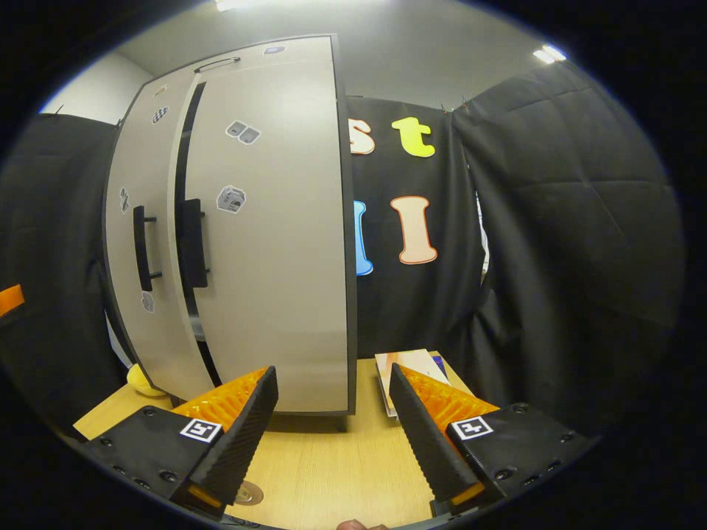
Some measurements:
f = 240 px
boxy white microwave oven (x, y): not in the image
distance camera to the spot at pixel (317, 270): 32.2 centimetres
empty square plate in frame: no
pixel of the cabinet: (242, 221)
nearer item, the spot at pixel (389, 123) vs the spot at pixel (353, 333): the spot at pixel (353, 333)
